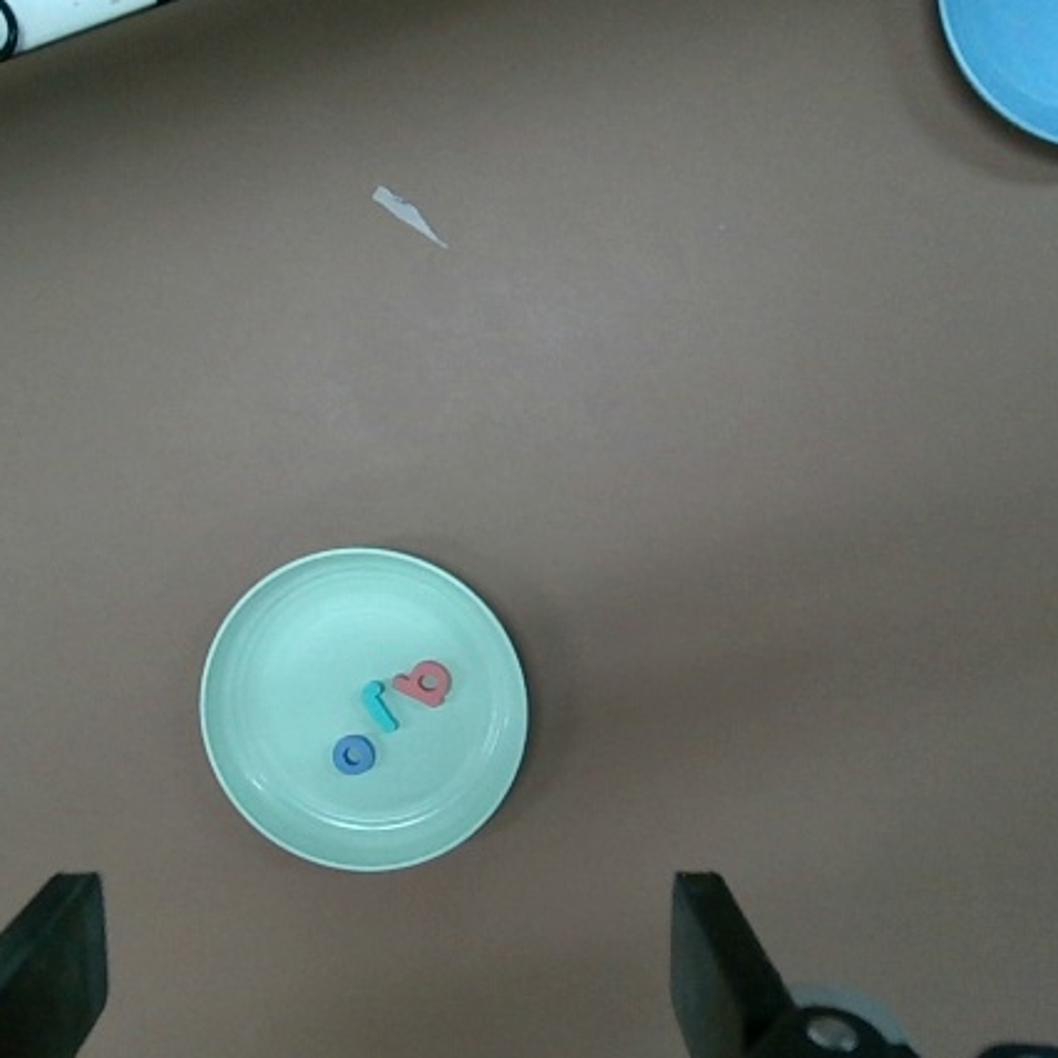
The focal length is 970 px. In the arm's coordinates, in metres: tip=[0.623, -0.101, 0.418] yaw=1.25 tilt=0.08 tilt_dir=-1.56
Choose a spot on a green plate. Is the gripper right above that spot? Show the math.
Green plate: at (299, 671)
Spot straight below the gripper: (490, 551)
Error right in the image ≈ -0.118 m
Error up in the image ≈ -0.072 m
Image right, in the arm's axes = (cos(yaw), sin(yaw)) = (cos(1.25), sin(1.25)) = (0.315, 0.949)
Image up, in the arm's axes = (-sin(yaw), cos(yaw)) = (-0.949, 0.315)
Move = error right · image right + error up · image up = -0.118 · (0.315, 0.949) + (-0.072) · (-0.949, 0.315) = (0.031, -0.135) m
New position = tip + move = (0.623, -0.101) + (0.031, -0.135) = (0.654, -0.236) m
Length of the move = √(0.031² + (-0.135)²) = 0.139 m
Lined up (within 0.02 m)? 0.139 ≥ 0.02, so no
